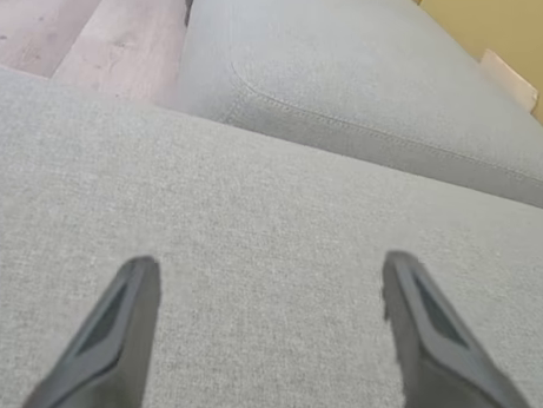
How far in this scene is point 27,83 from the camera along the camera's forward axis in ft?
1.37

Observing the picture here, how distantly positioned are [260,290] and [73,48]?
132.2 cm

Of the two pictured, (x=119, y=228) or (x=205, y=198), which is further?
(x=205, y=198)

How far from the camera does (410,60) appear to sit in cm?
87.9

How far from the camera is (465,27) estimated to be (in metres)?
1.39

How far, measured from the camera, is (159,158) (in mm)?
378

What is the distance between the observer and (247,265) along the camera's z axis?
0.31 meters

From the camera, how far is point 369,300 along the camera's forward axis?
317mm

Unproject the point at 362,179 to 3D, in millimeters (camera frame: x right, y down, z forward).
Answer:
(73, -19, 463)

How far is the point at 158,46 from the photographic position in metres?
1.66

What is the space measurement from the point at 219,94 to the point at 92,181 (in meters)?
0.39

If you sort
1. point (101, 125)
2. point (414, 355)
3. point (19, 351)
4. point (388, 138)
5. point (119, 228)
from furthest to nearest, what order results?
1. point (388, 138)
2. point (101, 125)
3. point (119, 228)
4. point (19, 351)
5. point (414, 355)

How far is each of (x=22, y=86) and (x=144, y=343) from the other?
0.37 m

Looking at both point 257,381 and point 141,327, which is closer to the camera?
point 141,327

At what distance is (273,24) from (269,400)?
69.4 cm

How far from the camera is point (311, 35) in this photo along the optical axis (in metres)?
0.83

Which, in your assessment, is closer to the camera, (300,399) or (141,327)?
(141,327)

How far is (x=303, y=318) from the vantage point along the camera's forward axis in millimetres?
289

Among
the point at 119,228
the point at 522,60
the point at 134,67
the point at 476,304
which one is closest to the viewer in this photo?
the point at 119,228

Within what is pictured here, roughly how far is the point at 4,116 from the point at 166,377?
22.2 cm

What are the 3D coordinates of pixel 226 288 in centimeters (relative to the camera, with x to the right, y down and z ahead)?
(-2.3, 4.2, 28.9)

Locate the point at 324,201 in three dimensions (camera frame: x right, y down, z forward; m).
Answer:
(0.037, -0.002, 0.400)

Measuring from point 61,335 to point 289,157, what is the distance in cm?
26.1
